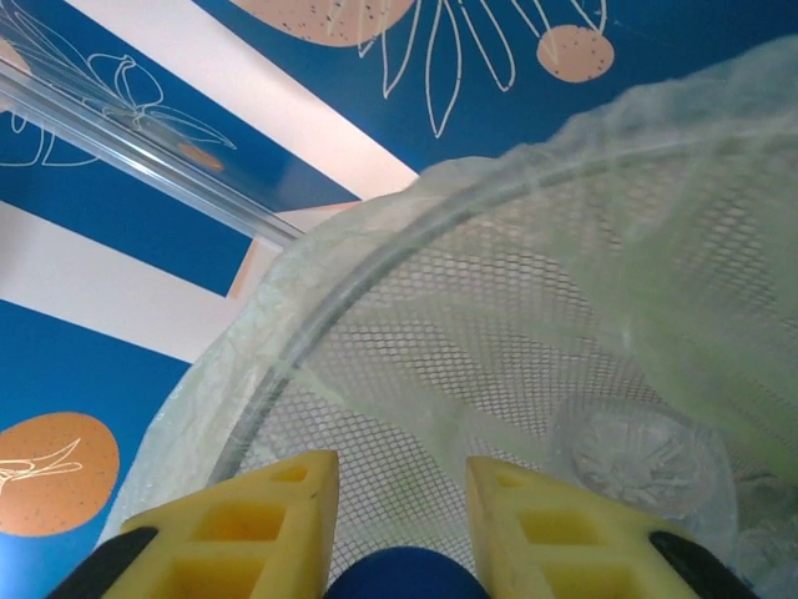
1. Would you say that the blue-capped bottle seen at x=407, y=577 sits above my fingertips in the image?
No.
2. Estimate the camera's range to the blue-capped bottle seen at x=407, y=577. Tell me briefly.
The camera is 6.7 cm from the blue-capped bottle seen at x=407, y=577.
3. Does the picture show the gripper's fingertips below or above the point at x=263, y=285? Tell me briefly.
The gripper's fingertips appear below the point at x=263, y=285 in the picture.
